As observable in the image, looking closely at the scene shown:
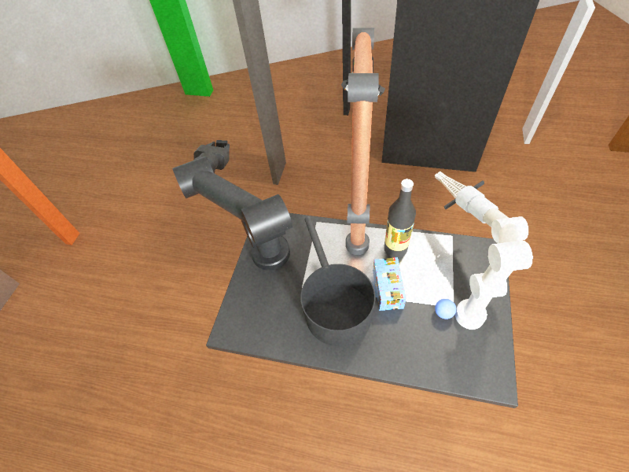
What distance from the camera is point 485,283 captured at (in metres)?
0.940

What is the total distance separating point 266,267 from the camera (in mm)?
1240

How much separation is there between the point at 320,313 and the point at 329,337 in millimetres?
114

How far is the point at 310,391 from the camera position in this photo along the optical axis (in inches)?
70.51

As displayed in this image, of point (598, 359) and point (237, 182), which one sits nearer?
point (598, 359)

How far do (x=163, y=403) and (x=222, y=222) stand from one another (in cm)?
104.0

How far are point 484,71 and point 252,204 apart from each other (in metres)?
1.559

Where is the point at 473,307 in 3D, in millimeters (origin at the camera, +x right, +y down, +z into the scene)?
(417, 189, 1041)

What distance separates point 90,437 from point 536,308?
2.145 metres

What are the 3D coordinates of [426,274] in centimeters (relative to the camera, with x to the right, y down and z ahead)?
(34.2, 11.6, 121.3)

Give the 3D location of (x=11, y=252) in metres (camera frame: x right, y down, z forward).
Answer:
(-1.810, 0.096, 2.371)

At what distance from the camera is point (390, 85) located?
6.984 feet

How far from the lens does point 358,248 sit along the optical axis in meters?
1.242

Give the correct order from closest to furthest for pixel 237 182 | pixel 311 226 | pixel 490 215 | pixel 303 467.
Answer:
pixel 490 215
pixel 311 226
pixel 303 467
pixel 237 182

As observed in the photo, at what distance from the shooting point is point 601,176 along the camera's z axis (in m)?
2.404

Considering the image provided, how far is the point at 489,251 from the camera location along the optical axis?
0.870 metres

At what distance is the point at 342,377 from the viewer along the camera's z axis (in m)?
1.818

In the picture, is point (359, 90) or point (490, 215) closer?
point (359, 90)

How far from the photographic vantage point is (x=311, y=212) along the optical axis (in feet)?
7.858

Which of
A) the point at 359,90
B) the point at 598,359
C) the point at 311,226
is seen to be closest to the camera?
the point at 359,90

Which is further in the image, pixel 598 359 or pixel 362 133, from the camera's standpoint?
pixel 598 359

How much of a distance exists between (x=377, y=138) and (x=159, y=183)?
1.498 meters

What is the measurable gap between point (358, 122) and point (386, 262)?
446 mm
